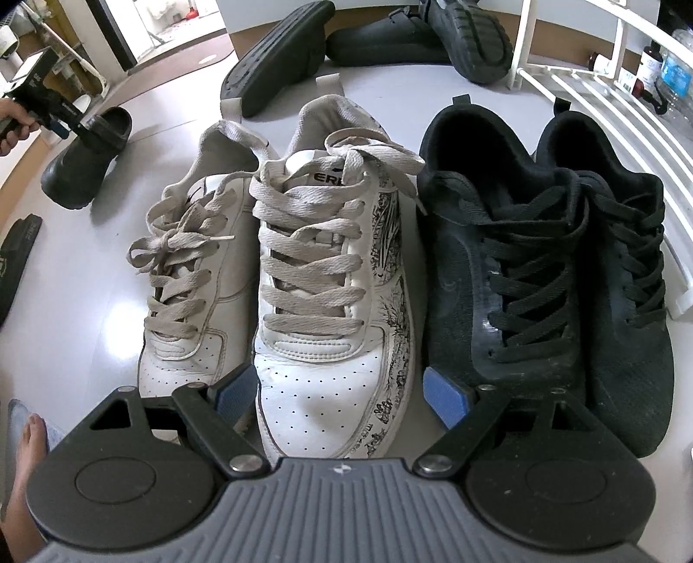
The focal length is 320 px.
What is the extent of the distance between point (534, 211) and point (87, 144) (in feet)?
1.968

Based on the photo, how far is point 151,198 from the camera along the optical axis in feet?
1.252

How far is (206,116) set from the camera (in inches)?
18.45

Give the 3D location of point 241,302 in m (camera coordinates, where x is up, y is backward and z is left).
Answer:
(-0.006, -0.213, 0.070)

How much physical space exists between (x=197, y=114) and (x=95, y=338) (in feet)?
1.412

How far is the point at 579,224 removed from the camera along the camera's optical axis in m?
0.141

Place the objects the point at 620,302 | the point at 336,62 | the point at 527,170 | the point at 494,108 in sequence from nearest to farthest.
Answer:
1. the point at 620,302
2. the point at 527,170
3. the point at 494,108
4. the point at 336,62

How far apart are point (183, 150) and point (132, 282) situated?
0.239 metres

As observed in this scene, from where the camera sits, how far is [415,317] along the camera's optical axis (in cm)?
23.8

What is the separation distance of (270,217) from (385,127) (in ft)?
0.862

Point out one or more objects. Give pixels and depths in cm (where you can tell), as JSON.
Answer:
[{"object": "white sneaker", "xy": [333, 295], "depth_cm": 18.2}, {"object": "white rack", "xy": [607, 95]}]

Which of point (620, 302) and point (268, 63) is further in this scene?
point (268, 63)

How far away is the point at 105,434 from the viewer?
54 mm

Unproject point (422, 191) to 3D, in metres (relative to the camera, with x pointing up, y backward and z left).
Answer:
(0.069, -0.206, -0.053)

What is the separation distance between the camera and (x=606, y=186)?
14.0 centimetres

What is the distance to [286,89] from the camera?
45.7 centimetres

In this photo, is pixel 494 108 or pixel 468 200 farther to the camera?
pixel 494 108

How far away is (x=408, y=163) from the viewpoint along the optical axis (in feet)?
0.555
